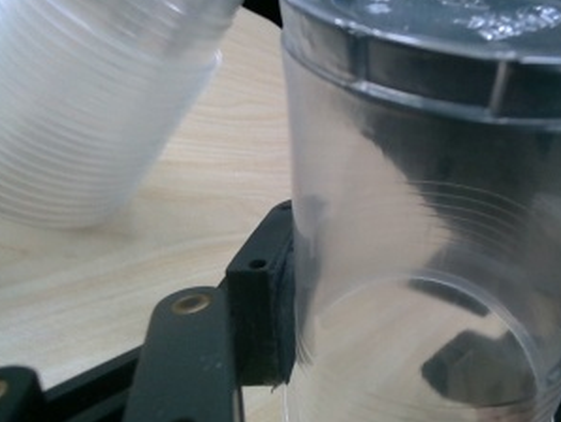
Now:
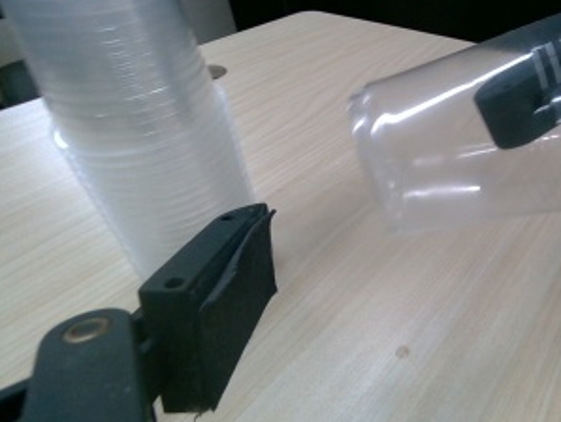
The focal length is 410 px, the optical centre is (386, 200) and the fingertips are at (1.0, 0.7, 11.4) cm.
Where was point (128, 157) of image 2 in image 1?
[82, 31]
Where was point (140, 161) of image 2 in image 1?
[89, 44]
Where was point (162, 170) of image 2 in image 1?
[102, 70]
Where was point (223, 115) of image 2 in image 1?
[203, 76]
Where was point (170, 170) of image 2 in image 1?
[111, 79]
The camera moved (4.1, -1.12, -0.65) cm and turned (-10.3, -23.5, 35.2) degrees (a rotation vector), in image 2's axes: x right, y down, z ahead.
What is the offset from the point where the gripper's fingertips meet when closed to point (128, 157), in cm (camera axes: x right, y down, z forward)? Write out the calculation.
Same point in image 1: (82, 31)
Lens distortion: small
Without the rotation = (82, 31) rotated by (10.3, 23.5, -35.2) degrees = (224, 122)
Parallax in x = 224 - 128 = 96 px
Pixels from centre = 224 - 386 = -162 px
Depth = (focal length × move right - pixels from centre × move ahead) / parallax = (410 × 4.1 - (-162) × (-0.65)) / 96 = (1681 - 105.3) / 96 = 1575.7 / 96 = 16.4 cm
Right of the camera = (x - centre x) × depth / focal length = (128 - 386) × 16.4 / 410 = -10.3 cm
Down from the camera = (y - centre y) × depth / focal length = (157 - 200) × 16.4 / 410 = -1.7 cm
From the fingertips = (right, down, depth) - fingertips = (-10.3, -1.7, 16.4) - (1.0, 0.7, 11.4) = (-11.3, -2.4, 5.0) cm
Is that point where the fingertips would close? no
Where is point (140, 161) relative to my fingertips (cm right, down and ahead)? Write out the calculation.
Same point in image 1: (89, 44)
Lens distortion: small
Without the rotation = (89, 44) rotated by (10.3, 23.5, -35.2) degrees = (234, 128)
Parallax in x = 234 - 140 = 94 px
Pixels from centre = 234 - 386 = -152 px
Depth = (focal length × move right - pixels from centre × move ahead) / parallax = (410 × 4.1 - (-152) × (-0.65)) / 94 = (1681 - 98.8) / 94 = 1582.2 / 94 = 16.8 cm
Right of the camera = (x - centre x) × depth / focal length = (140 - 386) × 16.8 / 410 = -10.1 cm
Down from the camera = (y - centre y) × depth / focal length = (161 - 200) × 16.8 / 410 = -1.6 cm
From the fingertips = (right, down, depth) - fingertips = (-10.1, -1.6, 16.8) - (1.0, 0.7, 11.4) = (-11.1, -2.3, 5.4) cm
Is that point where the fingertips would close? no
